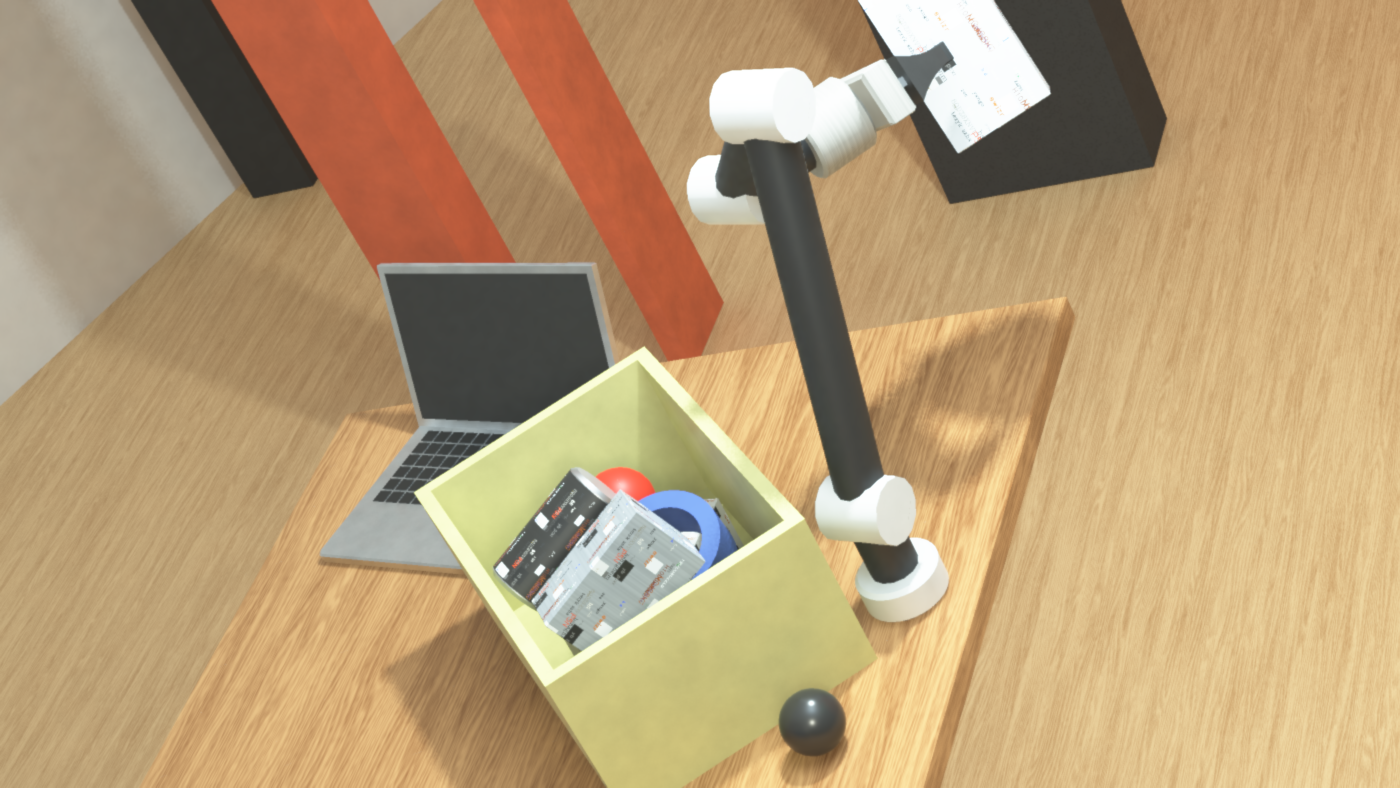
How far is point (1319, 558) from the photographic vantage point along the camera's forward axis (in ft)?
11.963

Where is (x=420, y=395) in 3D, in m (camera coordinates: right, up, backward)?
(-0.304, -0.002, -3.048)

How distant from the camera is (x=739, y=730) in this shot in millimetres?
2439

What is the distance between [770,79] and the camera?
7.530 feet

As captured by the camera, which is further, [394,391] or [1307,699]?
[394,391]

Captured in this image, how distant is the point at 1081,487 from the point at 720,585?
1.675 metres

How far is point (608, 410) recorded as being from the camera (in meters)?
2.691

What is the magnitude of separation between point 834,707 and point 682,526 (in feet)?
0.871

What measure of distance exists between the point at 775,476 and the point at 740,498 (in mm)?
169

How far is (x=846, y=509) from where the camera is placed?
2.438 metres

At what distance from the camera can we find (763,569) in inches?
93.70

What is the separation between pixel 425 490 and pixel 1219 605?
1382mm

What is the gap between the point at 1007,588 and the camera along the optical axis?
12.660ft

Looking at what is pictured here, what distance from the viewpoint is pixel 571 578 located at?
7.942 feet

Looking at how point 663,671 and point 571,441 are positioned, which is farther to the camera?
point 571,441

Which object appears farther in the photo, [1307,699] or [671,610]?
[1307,699]

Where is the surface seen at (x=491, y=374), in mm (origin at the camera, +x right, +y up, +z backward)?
(-221, 21, -2968)
